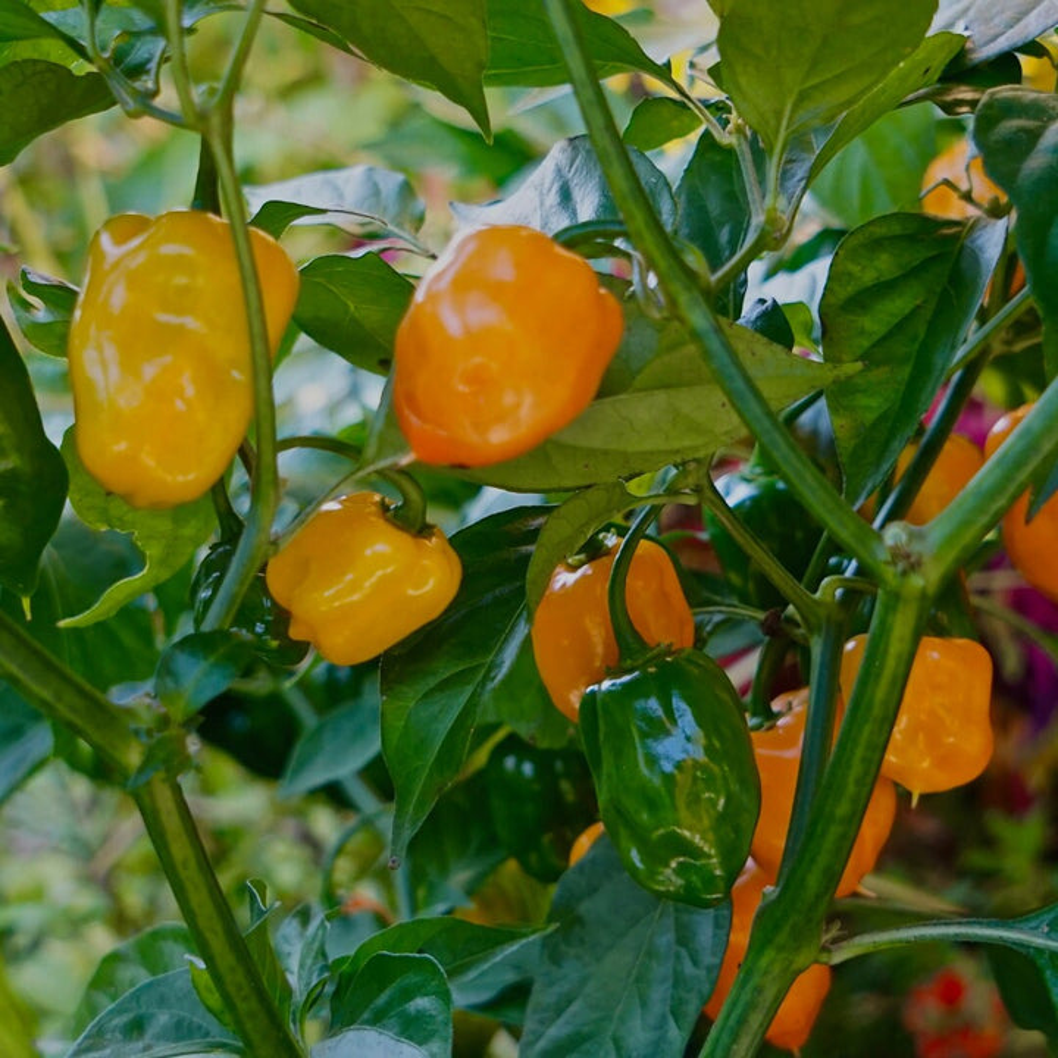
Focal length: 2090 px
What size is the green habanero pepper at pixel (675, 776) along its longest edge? ~0.044 m
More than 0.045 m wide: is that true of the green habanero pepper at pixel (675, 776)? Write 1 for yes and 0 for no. 0
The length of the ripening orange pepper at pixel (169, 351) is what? ~0.046 m
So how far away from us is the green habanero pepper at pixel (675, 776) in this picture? ~0.370 m
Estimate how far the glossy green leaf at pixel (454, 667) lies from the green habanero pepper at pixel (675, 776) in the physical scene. ~0.045 m
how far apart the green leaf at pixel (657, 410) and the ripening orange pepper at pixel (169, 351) ~0.079 m
